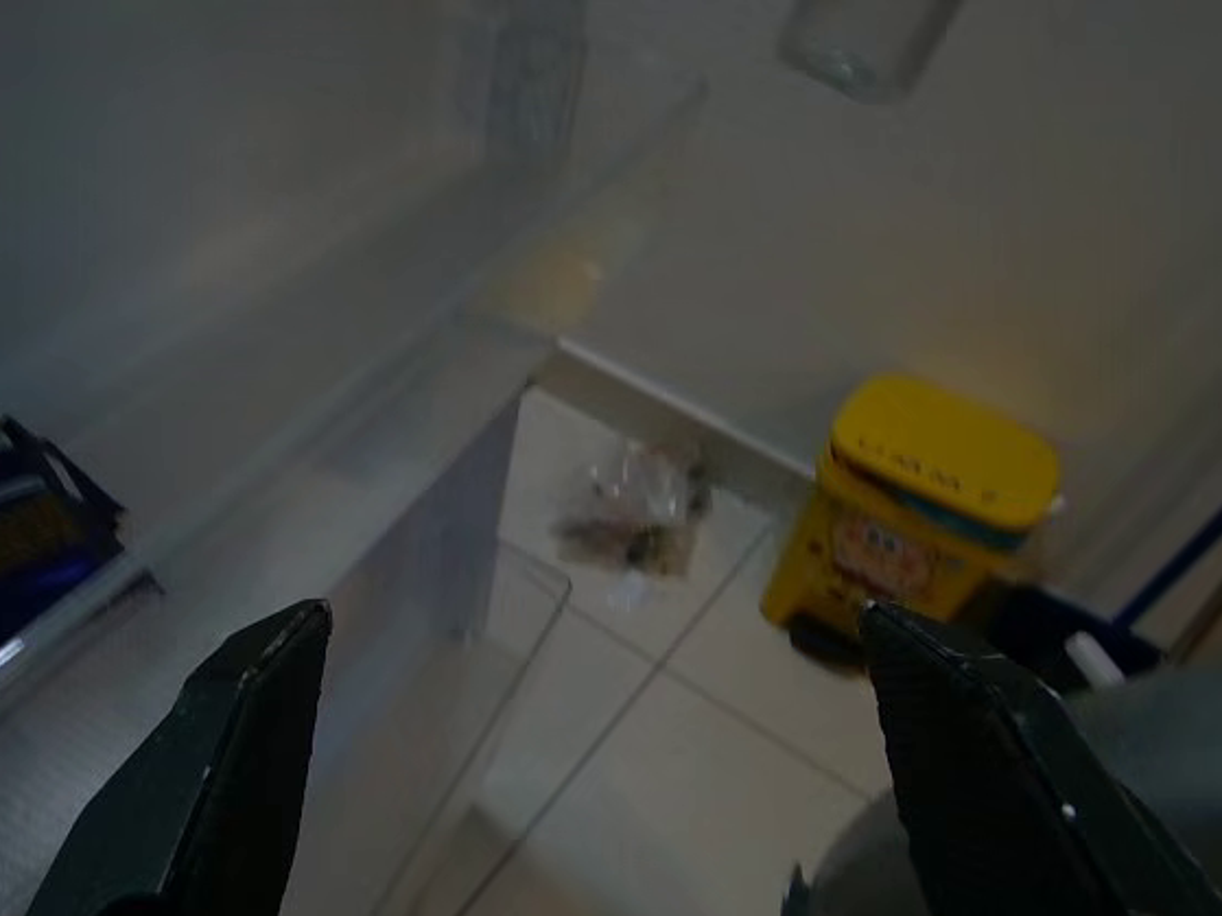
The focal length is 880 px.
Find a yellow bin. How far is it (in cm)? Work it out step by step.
Location: (936, 486)
Endpoints: (817, 489), (1001, 564)
Size in the image = √((1001 - 817)² + (564 - 489)²) = 199 px
Physical size ≈ 20.1 cm
Distance from the camera = focal length · physical size / size in the image = 880 · 20.1 / 199 = 88.9 cm
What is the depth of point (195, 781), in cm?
7.4
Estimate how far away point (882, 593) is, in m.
1.01
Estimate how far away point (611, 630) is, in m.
1.09
